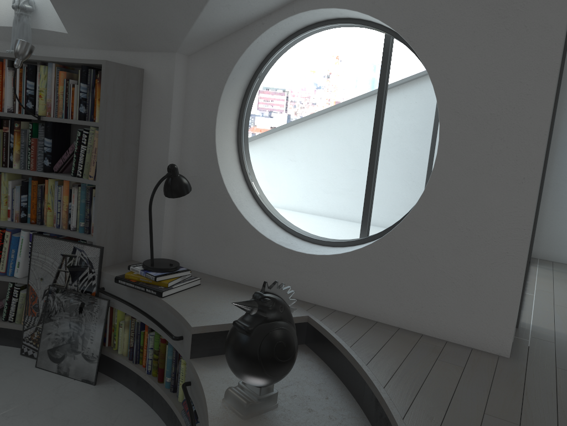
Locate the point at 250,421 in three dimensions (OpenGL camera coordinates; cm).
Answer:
(-14, -93, -204)

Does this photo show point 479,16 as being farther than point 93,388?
No

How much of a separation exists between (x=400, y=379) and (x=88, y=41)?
2976 mm

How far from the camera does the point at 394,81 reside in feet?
163

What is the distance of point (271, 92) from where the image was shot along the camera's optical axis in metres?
34.0

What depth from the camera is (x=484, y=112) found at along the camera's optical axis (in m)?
2.50

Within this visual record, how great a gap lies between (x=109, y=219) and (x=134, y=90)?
89cm

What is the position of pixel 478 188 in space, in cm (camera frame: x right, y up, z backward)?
(101, 5, -254)

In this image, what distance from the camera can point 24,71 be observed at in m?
3.32

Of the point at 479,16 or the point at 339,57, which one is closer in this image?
the point at 479,16

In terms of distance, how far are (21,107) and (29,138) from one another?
0.22 m

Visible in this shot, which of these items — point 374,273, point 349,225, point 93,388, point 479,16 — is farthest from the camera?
point 349,225

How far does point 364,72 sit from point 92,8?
3235 cm

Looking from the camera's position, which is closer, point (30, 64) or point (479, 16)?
point (479, 16)

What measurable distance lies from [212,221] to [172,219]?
318mm

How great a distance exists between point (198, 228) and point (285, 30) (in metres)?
1.46

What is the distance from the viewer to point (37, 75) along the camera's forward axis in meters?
3.31

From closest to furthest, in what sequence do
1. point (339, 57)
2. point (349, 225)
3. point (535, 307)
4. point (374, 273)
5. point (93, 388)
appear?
point (374, 273) < point (93, 388) < point (535, 307) < point (349, 225) < point (339, 57)

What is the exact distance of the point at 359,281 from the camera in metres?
2.89

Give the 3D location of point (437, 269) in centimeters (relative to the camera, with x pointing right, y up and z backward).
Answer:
(84, -39, -267)

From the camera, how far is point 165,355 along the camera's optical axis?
9.52 feet

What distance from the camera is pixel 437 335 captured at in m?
2.69

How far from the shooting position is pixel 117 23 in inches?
126
